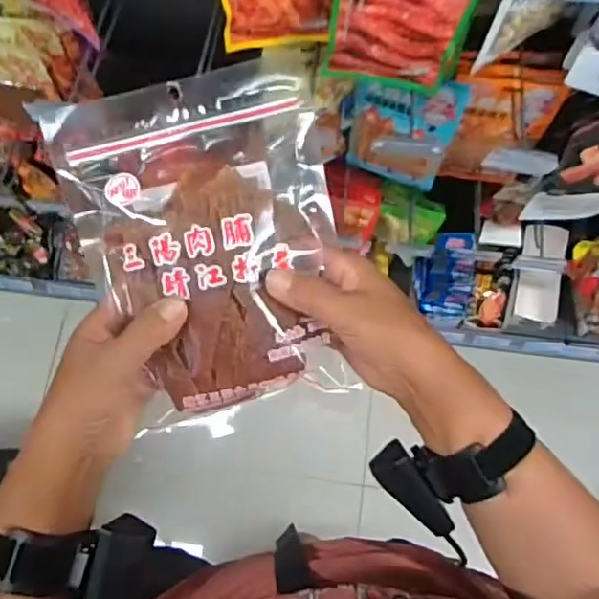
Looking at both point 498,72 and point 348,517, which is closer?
point 348,517

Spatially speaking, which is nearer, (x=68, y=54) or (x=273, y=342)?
(x=273, y=342)

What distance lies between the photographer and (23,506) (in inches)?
14.49

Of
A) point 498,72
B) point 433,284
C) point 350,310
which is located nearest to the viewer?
point 350,310

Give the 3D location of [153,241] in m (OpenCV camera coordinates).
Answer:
(-0.096, -0.038, 0.394)

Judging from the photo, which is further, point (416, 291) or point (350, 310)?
point (416, 291)

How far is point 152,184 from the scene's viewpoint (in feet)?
1.355

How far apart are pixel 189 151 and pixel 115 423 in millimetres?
192

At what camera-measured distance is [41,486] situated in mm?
372

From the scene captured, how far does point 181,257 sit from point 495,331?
3.485 ft

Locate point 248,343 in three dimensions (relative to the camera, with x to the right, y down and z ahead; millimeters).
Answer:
(-34, 29, 402)

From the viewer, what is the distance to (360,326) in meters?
0.394

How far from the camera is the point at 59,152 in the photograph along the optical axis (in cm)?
39.5

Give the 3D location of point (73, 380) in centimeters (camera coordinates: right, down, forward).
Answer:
(-14.5, 5.2, 38.4)

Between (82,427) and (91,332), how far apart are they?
0.063 meters

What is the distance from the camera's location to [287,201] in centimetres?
40.5

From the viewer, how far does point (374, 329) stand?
394mm

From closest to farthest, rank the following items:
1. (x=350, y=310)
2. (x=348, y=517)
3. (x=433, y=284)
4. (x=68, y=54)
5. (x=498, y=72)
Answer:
(x=350, y=310)
(x=348, y=517)
(x=498, y=72)
(x=68, y=54)
(x=433, y=284)

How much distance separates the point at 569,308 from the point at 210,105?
3.675ft

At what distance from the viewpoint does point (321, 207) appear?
0.413 meters

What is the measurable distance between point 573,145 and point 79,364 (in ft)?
2.581

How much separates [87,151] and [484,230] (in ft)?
3.296

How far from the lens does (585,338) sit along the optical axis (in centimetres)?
132.8
